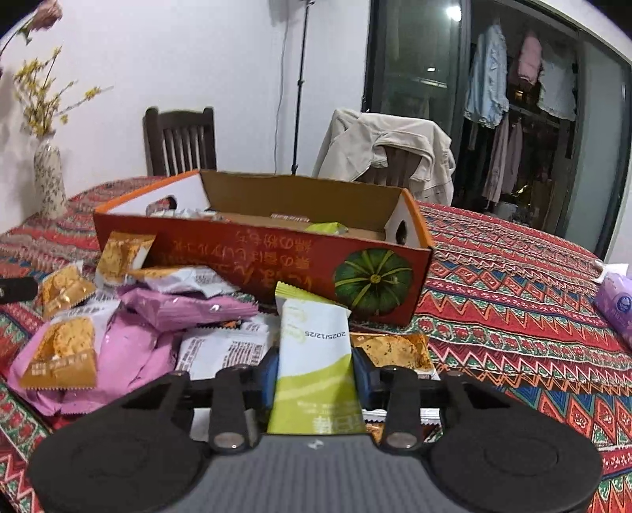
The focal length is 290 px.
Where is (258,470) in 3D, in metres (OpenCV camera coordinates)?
(-0.011, 0.035, 0.047)

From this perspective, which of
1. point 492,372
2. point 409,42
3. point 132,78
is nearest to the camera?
point 492,372

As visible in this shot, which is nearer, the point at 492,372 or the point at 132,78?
the point at 492,372

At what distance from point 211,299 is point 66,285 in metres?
0.16

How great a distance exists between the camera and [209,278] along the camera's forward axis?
201 millimetres

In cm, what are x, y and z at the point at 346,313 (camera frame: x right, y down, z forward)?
(1.8, 1.7, 17.4)

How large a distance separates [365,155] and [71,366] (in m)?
1.15

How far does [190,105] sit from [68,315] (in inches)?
44.18

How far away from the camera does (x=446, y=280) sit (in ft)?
1.01

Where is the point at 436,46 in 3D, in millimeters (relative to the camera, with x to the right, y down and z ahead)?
(818, -1632, 1382)

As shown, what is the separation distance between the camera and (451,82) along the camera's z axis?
147.4 cm

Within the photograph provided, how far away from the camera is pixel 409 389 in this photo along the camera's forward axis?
3.13 inches

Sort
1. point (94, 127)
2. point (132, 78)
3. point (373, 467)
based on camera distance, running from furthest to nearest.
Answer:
point (132, 78) → point (94, 127) → point (373, 467)

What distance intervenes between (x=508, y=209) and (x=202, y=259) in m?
3.77

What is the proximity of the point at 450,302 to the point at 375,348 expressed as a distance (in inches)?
5.59

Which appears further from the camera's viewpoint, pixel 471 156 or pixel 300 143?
pixel 471 156

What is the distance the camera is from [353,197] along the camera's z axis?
1.321 ft

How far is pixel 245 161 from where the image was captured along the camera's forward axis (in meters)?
1.46

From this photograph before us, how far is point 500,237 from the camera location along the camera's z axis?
0.48 m

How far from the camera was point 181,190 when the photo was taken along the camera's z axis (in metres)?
0.38

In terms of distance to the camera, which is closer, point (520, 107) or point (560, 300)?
point (560, 300)

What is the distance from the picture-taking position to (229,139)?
49.77 inches

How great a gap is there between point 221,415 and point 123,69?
1019 mm
